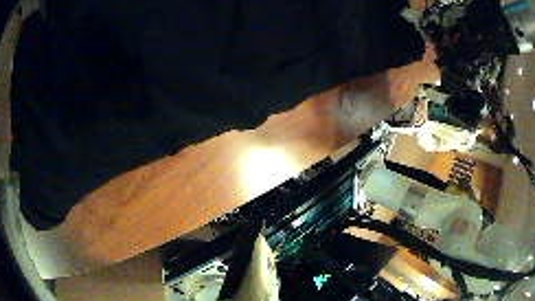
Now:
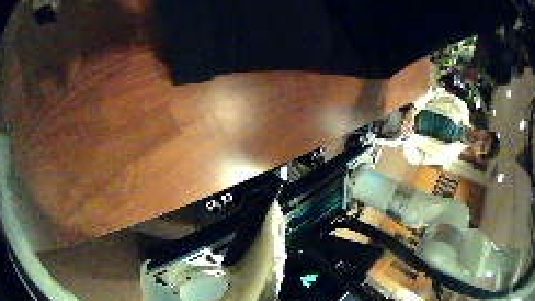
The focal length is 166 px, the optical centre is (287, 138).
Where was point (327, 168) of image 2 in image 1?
[337, 169]
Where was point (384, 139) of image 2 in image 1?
[398, 127]
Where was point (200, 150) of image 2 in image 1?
[196, 180]
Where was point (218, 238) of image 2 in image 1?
[229, 248]
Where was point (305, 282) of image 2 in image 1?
[318, 282]
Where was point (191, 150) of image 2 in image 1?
[187, 182]
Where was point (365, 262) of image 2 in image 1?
[377, 262]
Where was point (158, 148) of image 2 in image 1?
[156, 183]
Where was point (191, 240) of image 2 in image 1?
[204, 251]
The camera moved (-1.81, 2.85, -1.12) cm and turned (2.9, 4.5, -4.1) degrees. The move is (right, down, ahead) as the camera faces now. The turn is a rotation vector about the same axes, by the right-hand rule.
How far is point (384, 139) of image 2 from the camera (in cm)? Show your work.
In image 1: (398, 127)
Lens distortion: too large to triangulate
Estimated depth ≈ 103.3 cm
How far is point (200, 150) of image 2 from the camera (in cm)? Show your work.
In image 1: (196, 180)
Lens distortion: too large to triangulate
Estimated depth ≈ 14.0 cm
